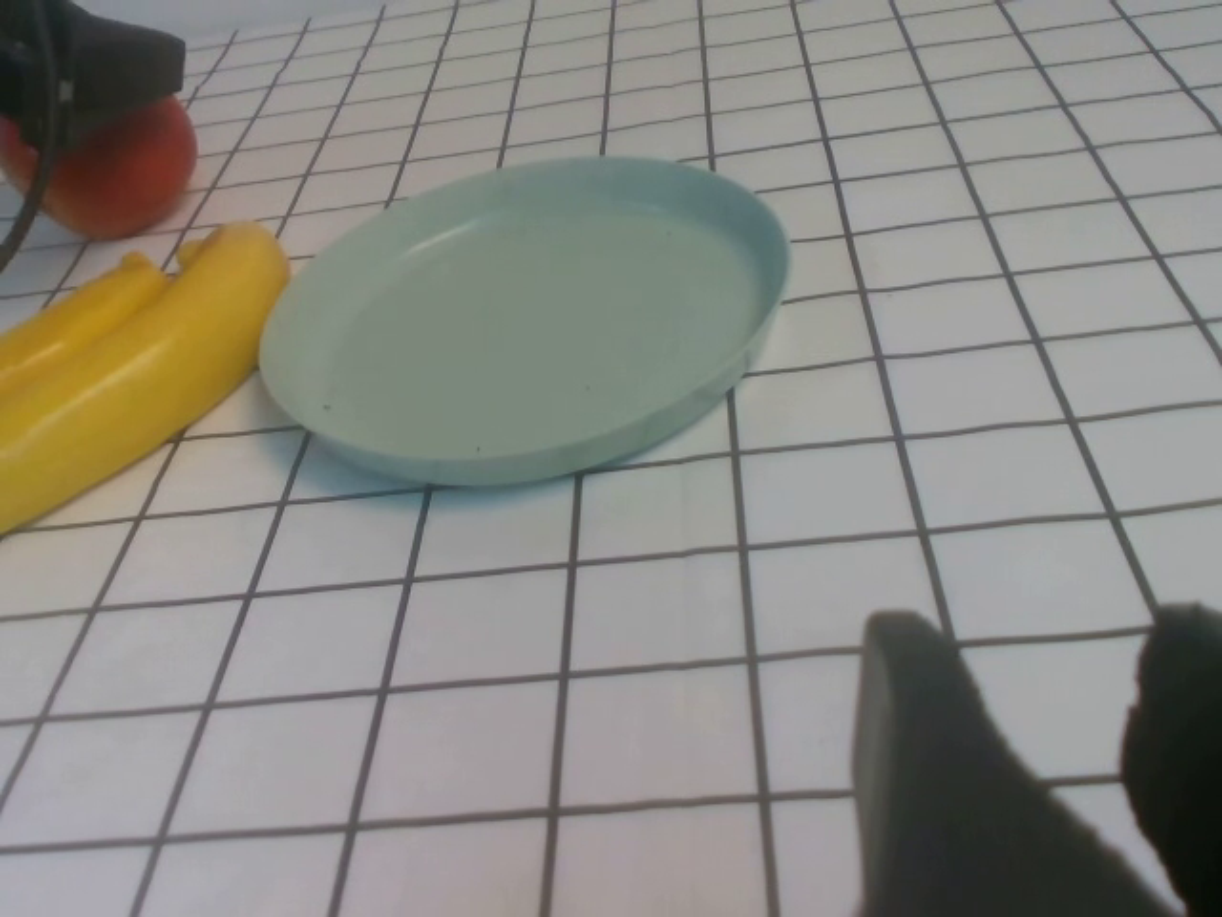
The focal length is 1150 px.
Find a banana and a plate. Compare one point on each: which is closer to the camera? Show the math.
Banana: pixel (107, 405), depth ≈ 39.3 cm
Plate: pixel (527, 323), depth ≈ 43.5 cm
Comparison: 39.3 < 43.5
Answer: banana
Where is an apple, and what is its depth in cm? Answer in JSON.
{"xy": [125, 176], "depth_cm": 52.7}
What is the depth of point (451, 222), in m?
0.49
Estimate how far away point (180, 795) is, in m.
0.30
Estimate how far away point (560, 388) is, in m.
0.40
